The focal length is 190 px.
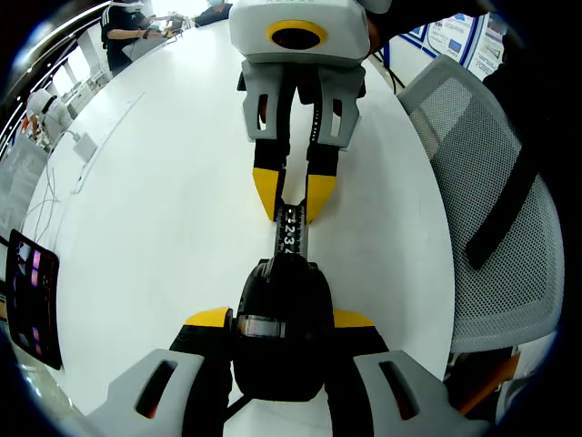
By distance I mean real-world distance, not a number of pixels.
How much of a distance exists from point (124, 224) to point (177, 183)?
0.10 metres

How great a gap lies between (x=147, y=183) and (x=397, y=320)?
343 millimetres

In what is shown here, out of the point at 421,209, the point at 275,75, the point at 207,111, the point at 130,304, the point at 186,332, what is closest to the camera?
the point at 186,332

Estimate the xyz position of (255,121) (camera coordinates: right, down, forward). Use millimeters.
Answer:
(-22, -74, 126)

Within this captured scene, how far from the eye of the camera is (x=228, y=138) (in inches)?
9.15

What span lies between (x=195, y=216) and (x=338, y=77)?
0.19m

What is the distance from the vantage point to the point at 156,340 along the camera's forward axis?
0.469 ft

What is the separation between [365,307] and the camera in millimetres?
161

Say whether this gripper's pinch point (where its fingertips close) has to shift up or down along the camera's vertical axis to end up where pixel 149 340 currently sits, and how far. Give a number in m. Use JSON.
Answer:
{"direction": "down", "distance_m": 0.072}

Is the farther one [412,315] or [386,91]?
[386,91]

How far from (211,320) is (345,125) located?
5.92 inches

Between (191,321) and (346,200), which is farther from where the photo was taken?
(346,200)

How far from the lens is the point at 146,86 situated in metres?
0.33

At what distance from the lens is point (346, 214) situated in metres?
0.19

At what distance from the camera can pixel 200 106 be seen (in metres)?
0.26

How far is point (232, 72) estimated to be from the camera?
30.6cm

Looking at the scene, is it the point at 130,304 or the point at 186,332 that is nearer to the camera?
the point at 186,332

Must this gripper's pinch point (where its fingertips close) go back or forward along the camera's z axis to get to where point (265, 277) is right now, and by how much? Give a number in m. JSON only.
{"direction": "back", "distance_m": 0.028}

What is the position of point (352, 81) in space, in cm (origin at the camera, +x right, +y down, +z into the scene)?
(4.6, -9.6, 10.0)

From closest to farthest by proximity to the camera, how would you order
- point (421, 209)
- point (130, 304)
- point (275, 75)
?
point (275, 75)
point (130, 304)
point (421, 209)

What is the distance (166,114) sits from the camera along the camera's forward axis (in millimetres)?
258

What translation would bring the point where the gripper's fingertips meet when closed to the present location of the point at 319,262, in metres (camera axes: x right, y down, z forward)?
(0.028, -0.020, 0.061)

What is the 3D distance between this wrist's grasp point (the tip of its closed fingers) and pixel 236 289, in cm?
7.1

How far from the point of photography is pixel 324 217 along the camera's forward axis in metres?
0.19

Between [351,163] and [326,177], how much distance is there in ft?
0.32

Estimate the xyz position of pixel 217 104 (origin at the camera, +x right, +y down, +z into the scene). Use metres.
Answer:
(-0.112, -0.194, 0.260)

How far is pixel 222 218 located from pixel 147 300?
128mm
